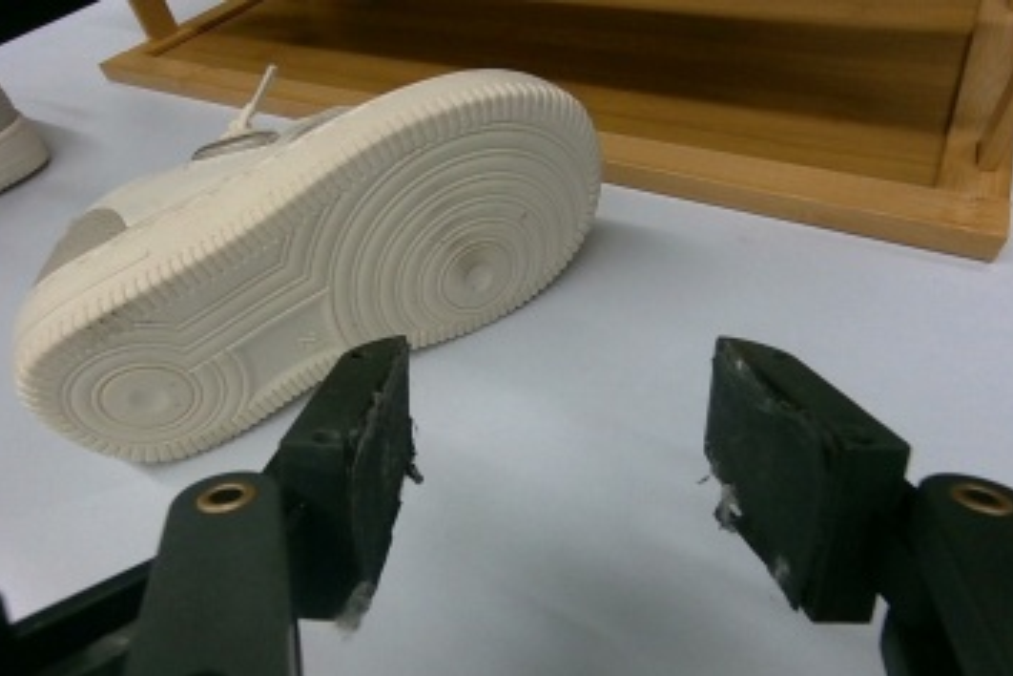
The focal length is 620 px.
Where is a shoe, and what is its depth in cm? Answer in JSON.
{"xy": [379, 221], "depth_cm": 15.7}
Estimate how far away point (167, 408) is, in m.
0.16
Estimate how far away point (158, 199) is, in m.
0.15
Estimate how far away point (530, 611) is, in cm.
13.7
